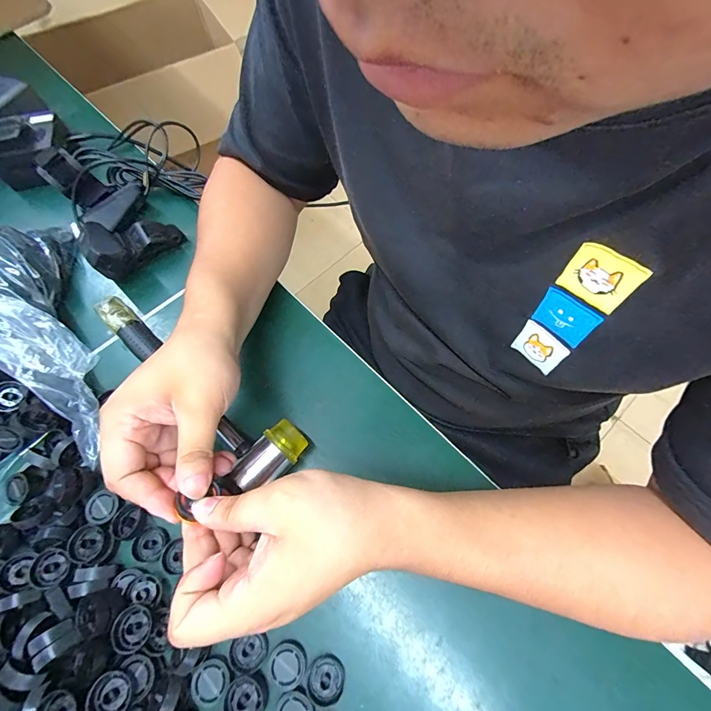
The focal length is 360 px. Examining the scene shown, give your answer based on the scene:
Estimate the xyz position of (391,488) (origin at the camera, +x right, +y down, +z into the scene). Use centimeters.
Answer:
(2.2, 8.0, 21.8)

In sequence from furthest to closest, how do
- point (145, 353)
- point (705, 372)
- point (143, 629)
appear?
point (145, 353) → point (143, 629) → point (705, 372)

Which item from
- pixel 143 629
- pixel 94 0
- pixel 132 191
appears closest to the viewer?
pixel 143 629

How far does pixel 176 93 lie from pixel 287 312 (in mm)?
1095

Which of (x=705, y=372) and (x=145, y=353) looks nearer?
(x=705, y=372)

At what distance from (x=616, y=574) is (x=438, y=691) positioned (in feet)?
0.463

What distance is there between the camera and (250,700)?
0.233 m

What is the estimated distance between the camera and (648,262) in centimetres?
18.0

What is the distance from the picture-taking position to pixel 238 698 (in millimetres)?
234

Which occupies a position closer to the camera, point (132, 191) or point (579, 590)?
point (579, 590)

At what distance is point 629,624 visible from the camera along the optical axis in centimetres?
20.0

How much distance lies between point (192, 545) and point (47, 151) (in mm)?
483

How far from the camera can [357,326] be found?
512 millimetres

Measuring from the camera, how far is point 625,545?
0.215 metres

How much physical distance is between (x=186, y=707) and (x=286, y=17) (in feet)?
1.494

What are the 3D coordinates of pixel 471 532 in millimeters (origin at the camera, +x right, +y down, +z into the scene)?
(66, 101, 205)

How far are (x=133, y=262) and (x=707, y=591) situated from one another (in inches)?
20.03

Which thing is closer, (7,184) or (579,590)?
(579,590)

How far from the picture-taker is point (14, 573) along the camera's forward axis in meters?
0.261

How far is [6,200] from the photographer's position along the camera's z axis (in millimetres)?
431

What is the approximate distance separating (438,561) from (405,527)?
2.6cm

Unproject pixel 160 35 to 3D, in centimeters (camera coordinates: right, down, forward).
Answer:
(-73.5, -120.9, 136.6)

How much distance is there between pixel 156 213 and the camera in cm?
44.3
